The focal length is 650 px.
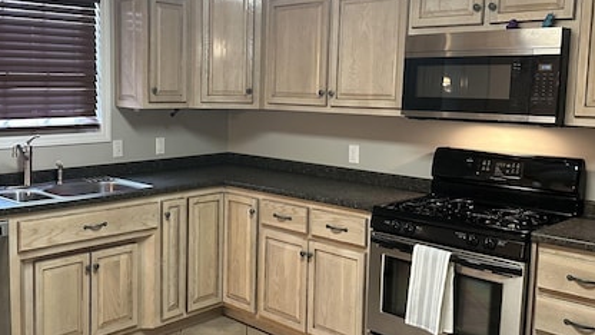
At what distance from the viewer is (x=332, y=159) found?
165 inches

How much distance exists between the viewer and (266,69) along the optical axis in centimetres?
405

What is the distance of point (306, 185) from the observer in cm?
383

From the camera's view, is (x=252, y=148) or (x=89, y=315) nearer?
(x=89, y=315)

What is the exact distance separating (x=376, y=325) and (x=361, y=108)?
1165 mm

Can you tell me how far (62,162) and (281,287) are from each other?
1.49m

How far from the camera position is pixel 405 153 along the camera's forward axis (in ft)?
12.6

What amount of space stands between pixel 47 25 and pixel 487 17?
2403 millimetres

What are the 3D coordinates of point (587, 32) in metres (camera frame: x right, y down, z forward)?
(1.20, -0.57, 2.85)

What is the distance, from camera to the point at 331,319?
3525 millimetres

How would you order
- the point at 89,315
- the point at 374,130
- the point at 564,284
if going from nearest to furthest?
the point at 564,284 → the point at 89,315 → the point at 374,130

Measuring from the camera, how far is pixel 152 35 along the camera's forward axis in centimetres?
383

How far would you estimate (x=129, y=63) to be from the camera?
3892 millimetres

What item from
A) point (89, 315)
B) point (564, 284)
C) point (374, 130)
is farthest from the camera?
point (374, 130)

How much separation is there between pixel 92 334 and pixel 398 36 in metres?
2.25

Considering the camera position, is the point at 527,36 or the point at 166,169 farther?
the point at 166,169

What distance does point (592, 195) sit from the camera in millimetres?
3202

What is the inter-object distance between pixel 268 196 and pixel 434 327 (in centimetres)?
121

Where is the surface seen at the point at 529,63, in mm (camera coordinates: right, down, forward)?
(1012, -456, 2961)

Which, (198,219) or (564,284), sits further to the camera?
(198,219)

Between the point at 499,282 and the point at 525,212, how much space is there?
19.7 inches

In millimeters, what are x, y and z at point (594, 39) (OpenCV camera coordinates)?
(1227, -534, 2834)

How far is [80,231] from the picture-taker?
324 cm
